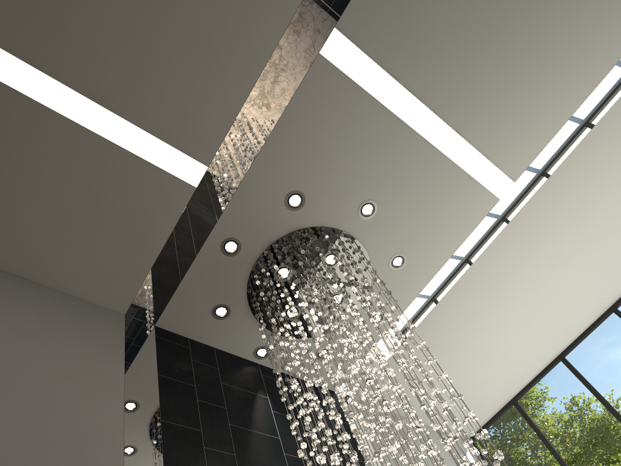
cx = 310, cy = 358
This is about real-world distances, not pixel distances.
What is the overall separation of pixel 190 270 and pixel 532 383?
4.94m

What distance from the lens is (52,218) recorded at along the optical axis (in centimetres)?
422

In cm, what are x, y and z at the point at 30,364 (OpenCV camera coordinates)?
(-203, 4, 379)

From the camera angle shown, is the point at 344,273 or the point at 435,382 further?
the point at 435,382

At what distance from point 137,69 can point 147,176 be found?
0.77m

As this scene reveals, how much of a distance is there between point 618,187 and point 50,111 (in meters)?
5.39

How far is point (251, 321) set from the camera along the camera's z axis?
212 inches

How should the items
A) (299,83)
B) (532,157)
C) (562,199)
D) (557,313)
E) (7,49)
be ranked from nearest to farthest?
(7,49)
(299,83)
(532,157)
(562,199)
(557,313)

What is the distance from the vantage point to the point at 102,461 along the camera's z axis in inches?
139

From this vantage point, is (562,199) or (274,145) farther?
(562,199)

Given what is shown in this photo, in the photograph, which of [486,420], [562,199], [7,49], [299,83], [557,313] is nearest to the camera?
[7,49]

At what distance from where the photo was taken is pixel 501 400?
7359 millimetres

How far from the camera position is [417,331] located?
608 cm

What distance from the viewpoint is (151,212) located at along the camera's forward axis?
173 inches

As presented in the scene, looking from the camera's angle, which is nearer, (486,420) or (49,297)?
(49,297)

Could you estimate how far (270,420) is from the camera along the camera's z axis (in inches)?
200

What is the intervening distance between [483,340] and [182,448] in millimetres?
4041

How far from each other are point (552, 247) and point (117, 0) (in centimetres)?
474

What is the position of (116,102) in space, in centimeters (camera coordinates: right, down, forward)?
(-141, -187, 381)

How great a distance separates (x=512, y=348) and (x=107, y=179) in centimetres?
509

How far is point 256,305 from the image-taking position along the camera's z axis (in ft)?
15.9

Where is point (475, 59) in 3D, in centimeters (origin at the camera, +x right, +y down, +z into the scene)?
(135, -245, 428)

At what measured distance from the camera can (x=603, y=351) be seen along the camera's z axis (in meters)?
6.60
